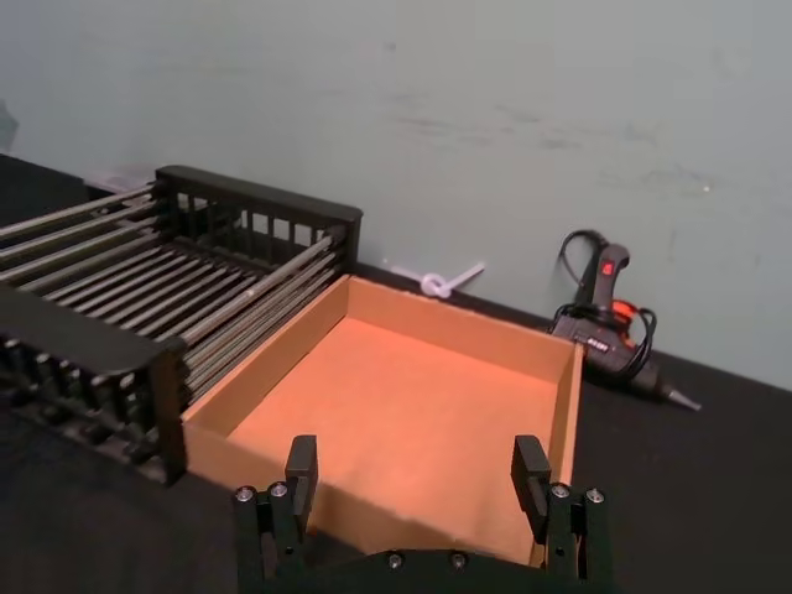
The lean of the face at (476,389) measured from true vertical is 89°.
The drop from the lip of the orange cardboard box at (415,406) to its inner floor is 0.037 meters.
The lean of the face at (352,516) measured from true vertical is 1°.
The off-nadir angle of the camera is 61°.
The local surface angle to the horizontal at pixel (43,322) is 1°.
